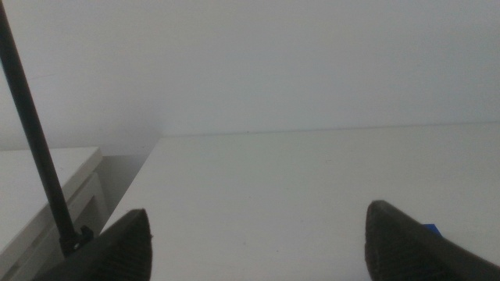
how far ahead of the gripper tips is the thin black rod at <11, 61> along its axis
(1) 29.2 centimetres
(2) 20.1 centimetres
(1) 29.2 centimetres

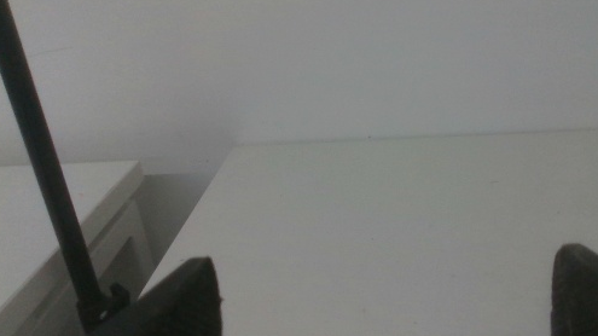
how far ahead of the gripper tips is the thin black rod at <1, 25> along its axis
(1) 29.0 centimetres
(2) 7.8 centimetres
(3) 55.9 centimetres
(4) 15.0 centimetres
(1) 29.0 centimetres

